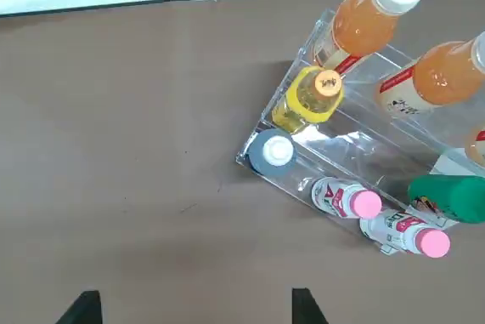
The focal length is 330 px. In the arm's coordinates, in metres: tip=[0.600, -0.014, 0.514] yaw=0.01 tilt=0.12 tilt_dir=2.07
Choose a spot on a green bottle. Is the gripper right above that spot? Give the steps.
Green bottle: at (455, 196)
Going straight down, the gripper lands at: (228, 201)
Offset right in the picture ≈ 0.309 m
Offset up in the picture ≈ 0.023 m
Picture right, in the arm's axes = (cos(yaw), sin(yaw)) = (cos(0.01), sin(0.01)) = (1.000, 0.010)
Picture up, in the arm's axes = (-sin(yaw), cos(yaw)) = (-0.010, 1.000)
Move = offset right × picture right + offset up × picture up = 0.309 × (1.000, 0.010) + 0.023 × (-0.010, 1.000) = (0.309, 0.026) m
Target = tip + move = (0.600, -0.014) + (0.309, 0.026) = (0.909, 0.012) m
Length of the move = √(0.309² + 0.026²) = 0.310 m
Lined up (within 0.02 m)? 0.310 ≥ 0.02, so no
